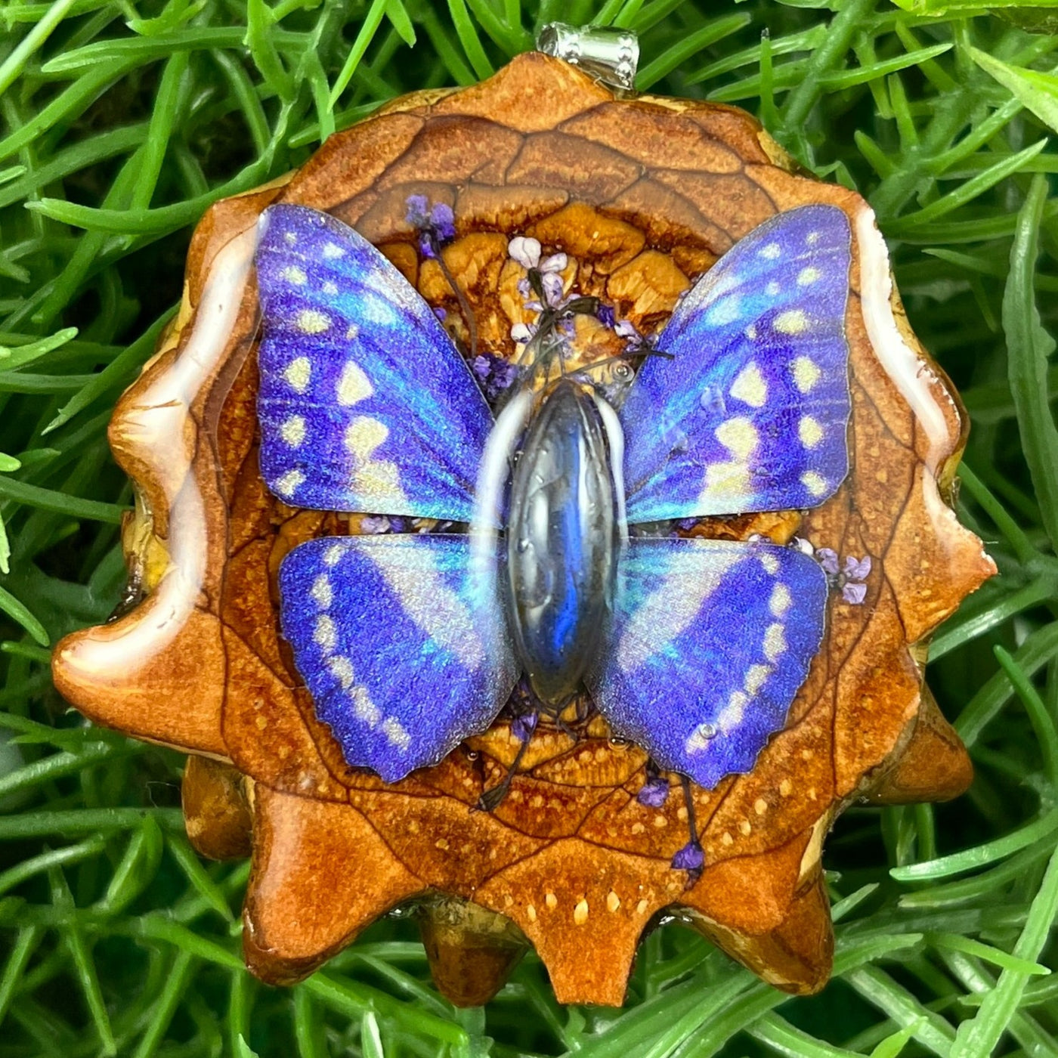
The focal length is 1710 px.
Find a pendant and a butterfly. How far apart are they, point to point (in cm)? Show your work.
Pendant: pixel (536, 537), depth: about 8.6 cm
Butterfly: pixel (454, 462), depth: about 8.8 cm
Difference across the image: about 0.6 cm
Depth difference = 8.8 - 8.6 = 0.2 cm
Straight-line distance = sqrt(difference across the image^2 + depth difference^2) = sqrt(0.6^2 + 0.2^2) = 0.6 cm
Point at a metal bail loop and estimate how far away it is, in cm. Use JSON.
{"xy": [594, 51], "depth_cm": 9.5}
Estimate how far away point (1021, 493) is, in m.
0.12
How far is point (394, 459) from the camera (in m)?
0.09
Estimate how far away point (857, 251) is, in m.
0.09
